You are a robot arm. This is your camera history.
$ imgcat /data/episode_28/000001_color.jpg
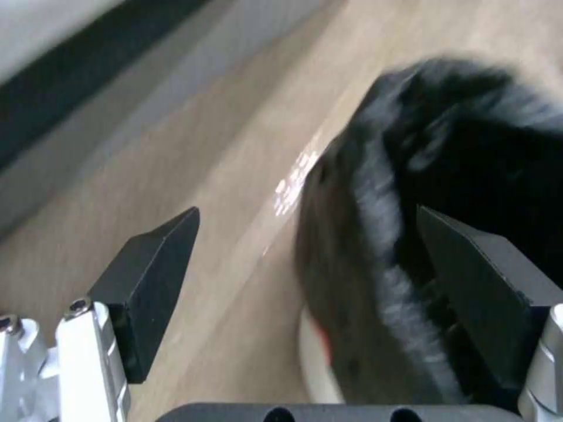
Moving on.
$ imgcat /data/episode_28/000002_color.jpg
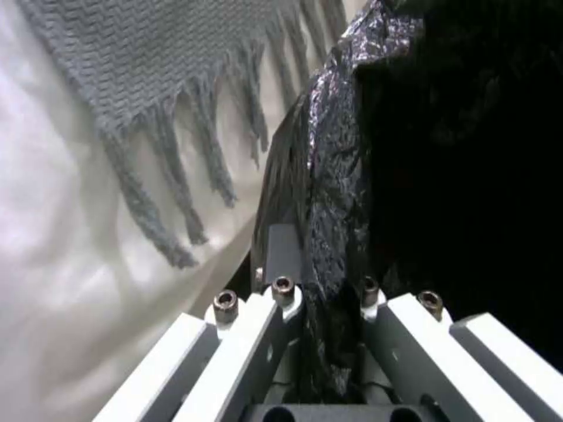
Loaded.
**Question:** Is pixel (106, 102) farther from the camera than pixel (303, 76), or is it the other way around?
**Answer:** Given pixel (106, 102) and pixel (303, 76), the farther one from the lens is pixel (303, 76).

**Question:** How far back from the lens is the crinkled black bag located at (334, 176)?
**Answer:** From where the picture was taken, the crinkled black bag located at (334, 176) is about 10.6 cm away.

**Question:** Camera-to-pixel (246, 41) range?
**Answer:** Pixel (246, 41) lies at roughly 32.4 cm from the camera.

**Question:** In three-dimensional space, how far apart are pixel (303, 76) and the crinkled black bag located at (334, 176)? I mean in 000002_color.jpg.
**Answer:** The real-world distance between pixel (303, 76) and the crinkled black bag located at (334, 176) is approximately 32.0 cm.

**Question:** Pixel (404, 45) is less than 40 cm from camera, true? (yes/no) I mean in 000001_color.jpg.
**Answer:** no

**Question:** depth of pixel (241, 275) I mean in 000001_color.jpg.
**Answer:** From where the picture was taken, pixel (241, 275) is about 42.3 cm away.

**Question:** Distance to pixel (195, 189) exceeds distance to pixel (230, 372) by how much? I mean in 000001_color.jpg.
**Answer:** With pixel (230, 372) set to zero depth, pixel (195, 189) sits at 9.3 cm.

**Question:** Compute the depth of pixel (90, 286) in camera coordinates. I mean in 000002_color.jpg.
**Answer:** The camera's distance to pixel (90, 286) comes out to 20.4 cm.

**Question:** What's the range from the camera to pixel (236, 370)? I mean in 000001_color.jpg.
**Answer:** From where the picture was taken, pixel (236, 370) is about 37.2 cm away.

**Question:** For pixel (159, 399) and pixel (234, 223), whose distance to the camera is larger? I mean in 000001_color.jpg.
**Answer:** Looking at pixel (159, 399) and pixel (234, 223), the one further back is pixel (234, 223).

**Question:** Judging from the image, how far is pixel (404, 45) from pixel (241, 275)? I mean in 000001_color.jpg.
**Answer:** From pixel (404, 45) to pixel (241, 275) it is 61.2 cm.

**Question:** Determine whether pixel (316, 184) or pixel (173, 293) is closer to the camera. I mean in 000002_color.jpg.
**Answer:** Of pixel (316, 184) and pixel (173, 293), the shallower in depth is pixel (316, 184).

